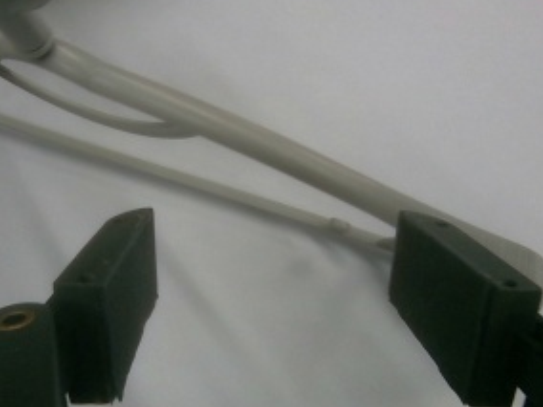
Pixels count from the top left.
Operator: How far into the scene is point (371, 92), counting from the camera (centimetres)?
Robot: 27.4 cm
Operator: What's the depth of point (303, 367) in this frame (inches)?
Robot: 7.4 in
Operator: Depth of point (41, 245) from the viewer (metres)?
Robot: 0.207 m
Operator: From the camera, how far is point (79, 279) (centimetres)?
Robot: 6.9 cm
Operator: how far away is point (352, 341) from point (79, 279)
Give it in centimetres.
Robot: 15.3 cm
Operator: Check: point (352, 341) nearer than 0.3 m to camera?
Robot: yes
